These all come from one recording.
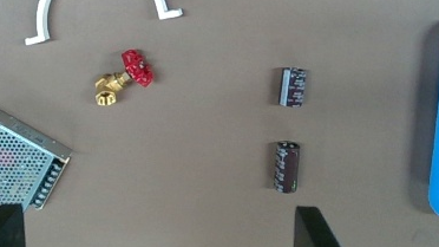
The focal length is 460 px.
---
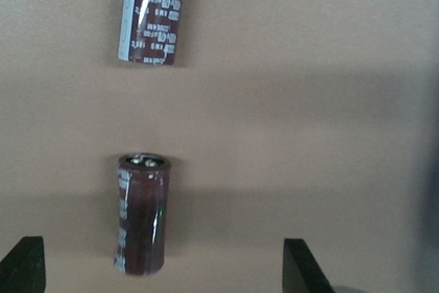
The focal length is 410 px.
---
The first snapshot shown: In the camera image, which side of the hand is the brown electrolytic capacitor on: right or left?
Right
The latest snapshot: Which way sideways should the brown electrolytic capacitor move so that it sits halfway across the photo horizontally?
Right
